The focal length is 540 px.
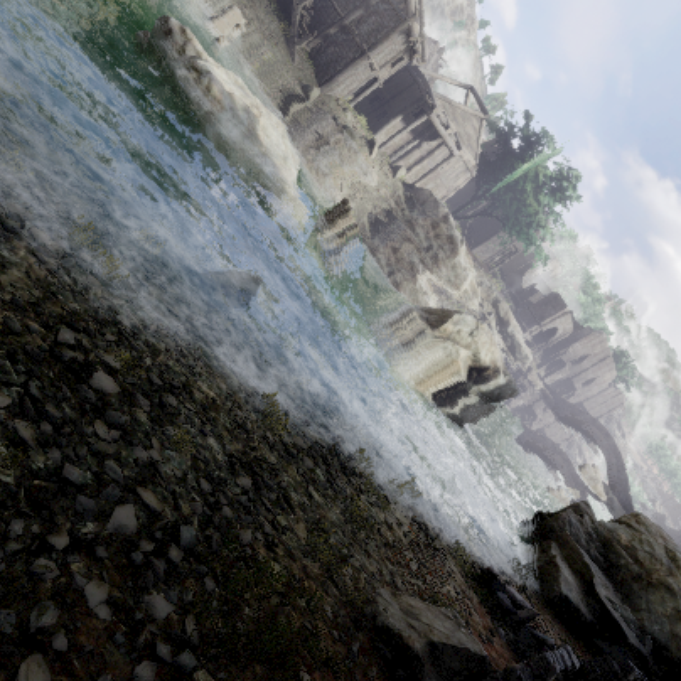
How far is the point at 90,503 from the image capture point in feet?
11.8

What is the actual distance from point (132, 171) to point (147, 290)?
416 centimetres

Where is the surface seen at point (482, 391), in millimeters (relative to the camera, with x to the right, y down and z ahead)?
(6025, 2089, 22398)

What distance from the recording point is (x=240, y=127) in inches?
566

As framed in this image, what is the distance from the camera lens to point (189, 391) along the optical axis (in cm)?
594

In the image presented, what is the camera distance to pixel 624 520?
19772mm

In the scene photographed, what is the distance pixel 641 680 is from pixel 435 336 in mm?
11622

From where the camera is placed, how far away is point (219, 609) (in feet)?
12.7

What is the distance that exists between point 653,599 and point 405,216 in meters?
27.7

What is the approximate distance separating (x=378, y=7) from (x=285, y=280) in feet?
79.9

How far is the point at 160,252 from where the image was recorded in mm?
8142

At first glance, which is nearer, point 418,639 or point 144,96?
point 418,639

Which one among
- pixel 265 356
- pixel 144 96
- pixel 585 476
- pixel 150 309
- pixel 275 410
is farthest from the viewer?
pixel 585 476

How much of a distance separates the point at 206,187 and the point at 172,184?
74.0 inches

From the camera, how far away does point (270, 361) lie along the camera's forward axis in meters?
9.08

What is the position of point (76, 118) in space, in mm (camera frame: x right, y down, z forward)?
(-4494, -3839, 9398)

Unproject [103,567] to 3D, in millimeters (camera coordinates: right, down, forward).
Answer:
(-1364, 1305, 3389)

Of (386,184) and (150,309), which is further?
(386,184)

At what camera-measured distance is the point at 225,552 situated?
426cm

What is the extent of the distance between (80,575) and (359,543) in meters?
3.95

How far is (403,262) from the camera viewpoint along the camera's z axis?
34257mm

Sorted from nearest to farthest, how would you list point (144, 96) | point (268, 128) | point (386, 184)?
1. point (144, 96)
2. point (268, 128)
3. point (386, 184)

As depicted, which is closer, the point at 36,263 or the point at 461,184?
the point at 36,263
